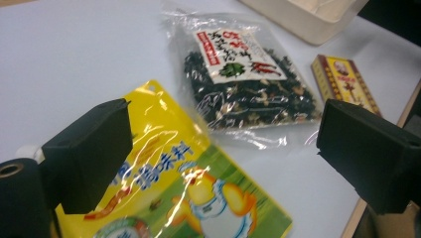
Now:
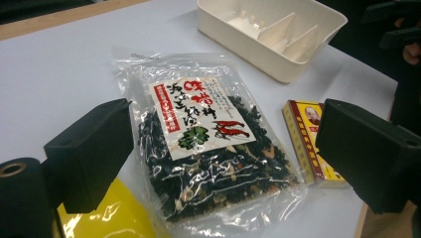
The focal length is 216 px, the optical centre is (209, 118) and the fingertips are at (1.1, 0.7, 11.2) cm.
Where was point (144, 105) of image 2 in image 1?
[188, 46]
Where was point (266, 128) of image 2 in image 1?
[296, 74]
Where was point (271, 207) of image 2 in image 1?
[298, 133]
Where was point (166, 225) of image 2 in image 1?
[208, 130]
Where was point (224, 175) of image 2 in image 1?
[258, 99]
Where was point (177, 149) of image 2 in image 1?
[218, 76]
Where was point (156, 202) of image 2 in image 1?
[200, 112]
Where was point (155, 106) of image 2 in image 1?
[198, 46]
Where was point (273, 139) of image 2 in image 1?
[302, 83]
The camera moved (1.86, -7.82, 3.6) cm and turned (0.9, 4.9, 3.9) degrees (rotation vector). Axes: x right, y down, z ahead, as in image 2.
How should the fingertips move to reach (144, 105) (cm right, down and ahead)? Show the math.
In image 1: (188, 46)
Lens distortion: small
Corrected for the turn = (188, 46) rotated by (-0.9, -4.9, -3.9) degrees = (165, 51)
Disparity in y = 51 - 105 = -54 px
Pixels from centre = 51 - 118 = -67 px
Depth = (focal length · move down - pixels from centre · move ahead) / disparity = (216 · (-7.82) - (-67) · 3.6) / (-54) = (-1689.12 - (-241.2)) / (-54) = -1447.92 / (-54) = 26.8 cm
Right of the camera = (x - centre x) · depth / focal length = (144 - 209) · 26.8 / 216 = -8.1 cm
Down from the camera = (y - centre y) · depth / focal length = (105 - 118) · 26.8 / 216 = -1.6 cm
From the fingertips = (right, down, depth) - fingertips = (-8.1, -1.6, 26.8) - (1.1, 0.7, 11.2) = (-9.2, -2.3, 15.6) cm
Between the fingers? no
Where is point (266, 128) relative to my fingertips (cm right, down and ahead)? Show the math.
In image 1: (296, 74)
Lens distortion: small
Corrected for the turn = (296, 74) rotated by (-0.9, -4.9, -3.9) degrees = (272, 74)
Disparity in y = 74 - 128 = -54 px
Pixels from centre = 74 - 118 = -44 px
Depth = (focal length · move down - pixels from centre · move ahead) / disparity = (216 · (-7.82) - (-44) · 3.6) / (-54) = (-1689.12 - (-158.4)) / (-54) = -1530.72 / (-54) = 28.3 cm
Right of the camera = (x - centre x) · depth / focal length = (266 - 209) · 28.3 / 216 = 7.5 cm
Down from the camera = (y - centre y) · depth / focal length = (128 - 118) · 28.3 / 216 = 1.3 cm
From the fingertips = (right, down, depth) - fingertips = (7.5, 1.3, 28.3) - (1.1, 0.7, 11.2) = (6.4, 0.6, 17.1) cm
Between the fingers? no
